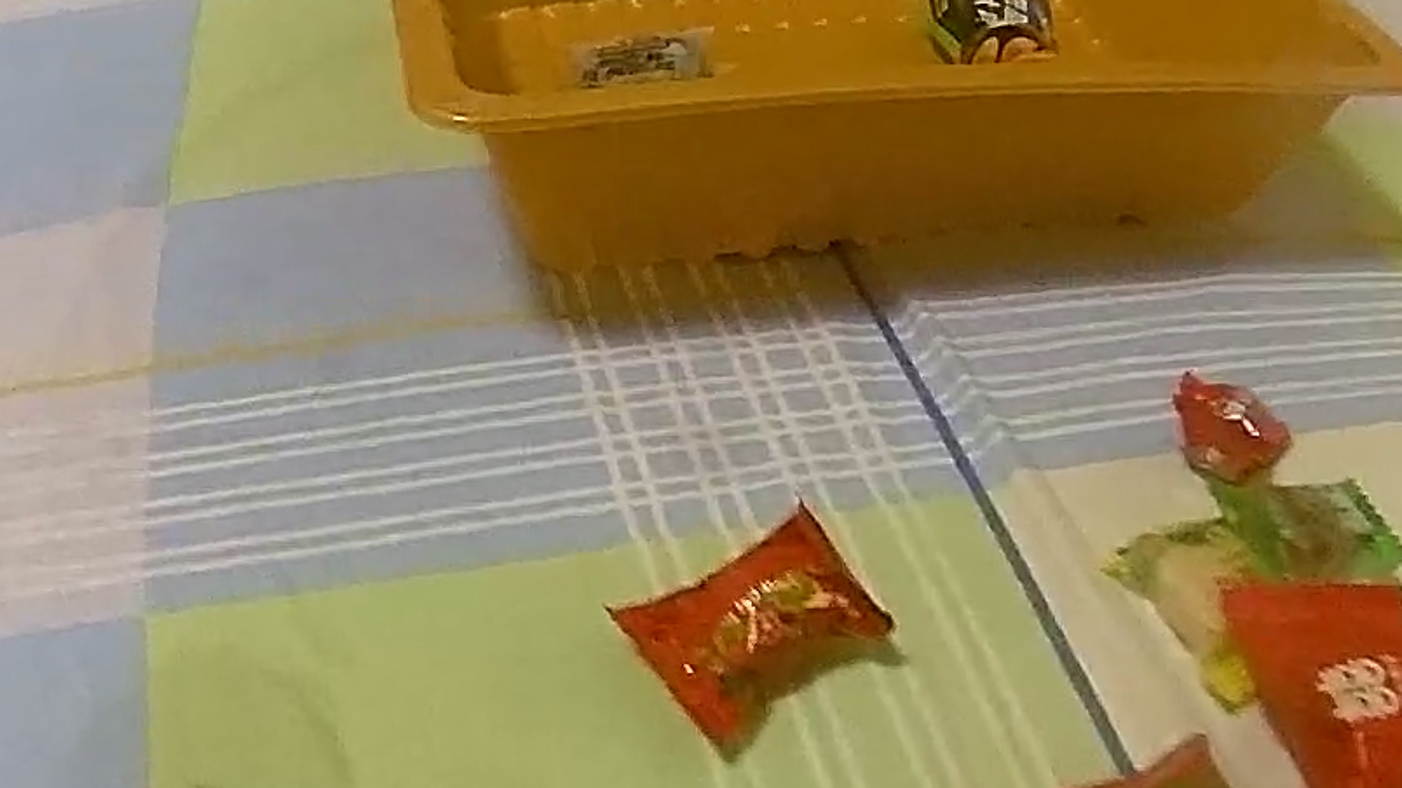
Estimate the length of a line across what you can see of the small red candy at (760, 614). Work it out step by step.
Actual size ≈ 4.1 cm
Edges: (664, 683), (841, 558)
Size in the image = √((841 − 664)² + (683 − 558)²) = 217 px
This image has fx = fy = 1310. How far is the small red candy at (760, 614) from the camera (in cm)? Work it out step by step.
Depth = focal length × actual size ÷ size in the image = 1310 × 4.1 ÷ 217 = 24.8 cm
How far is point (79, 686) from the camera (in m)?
0.23
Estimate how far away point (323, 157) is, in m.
0.35
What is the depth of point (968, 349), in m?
0.31
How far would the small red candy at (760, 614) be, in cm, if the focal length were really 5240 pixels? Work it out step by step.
Depth = focal length × actual size ÷ size in the image = 5240 × 4.1 ÷ 217 = 99.0 cm
